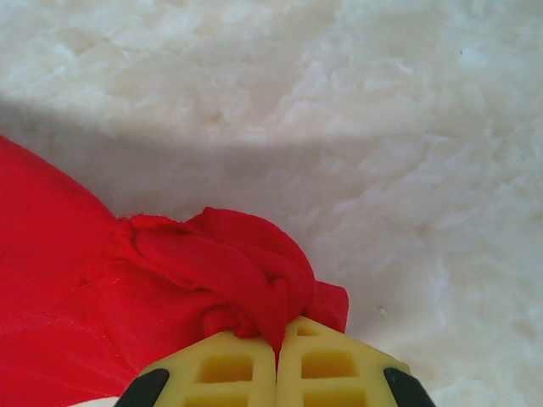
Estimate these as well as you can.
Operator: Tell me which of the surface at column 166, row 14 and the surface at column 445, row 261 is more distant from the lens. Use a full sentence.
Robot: Ranking the surface at column 166, row 14 and the surface at column 445, row 261 by depth, the farther comes out as the surface at column 166, row 14.
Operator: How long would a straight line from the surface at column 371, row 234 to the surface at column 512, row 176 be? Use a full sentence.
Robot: As the crow flies, the surface at column 371, row 234 to the surface at column 512, row 176 is 10.1 cm.
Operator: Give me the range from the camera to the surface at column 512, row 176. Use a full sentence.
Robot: The range from the camera to the surface at column 512, row 176 is 21.8 cm.
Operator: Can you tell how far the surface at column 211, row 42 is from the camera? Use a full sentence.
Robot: The camera sees the surface at column 211, row 42 at a depth of 27.2 cm.
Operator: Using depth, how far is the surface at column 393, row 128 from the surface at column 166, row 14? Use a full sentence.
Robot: The vector from the surface at column 393, row 128 to the surface at column 166, row 14 has a length of 21.4 cm.
